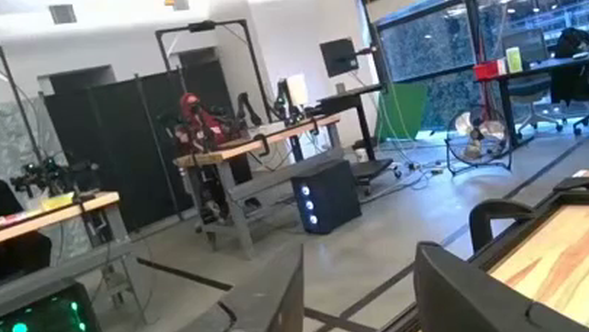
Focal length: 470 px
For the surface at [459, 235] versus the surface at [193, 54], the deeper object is the surface at [193, 54].
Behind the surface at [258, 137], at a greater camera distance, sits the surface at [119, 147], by 0.8 m.
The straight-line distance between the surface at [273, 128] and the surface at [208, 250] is 1.2 m.
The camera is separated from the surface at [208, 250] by 4.2 m.
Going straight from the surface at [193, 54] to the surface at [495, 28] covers 3.1 m.
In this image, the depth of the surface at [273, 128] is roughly 4.1 m.
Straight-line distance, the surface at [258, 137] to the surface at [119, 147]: 1.6 m.
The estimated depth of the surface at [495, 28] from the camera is 4.8 m.
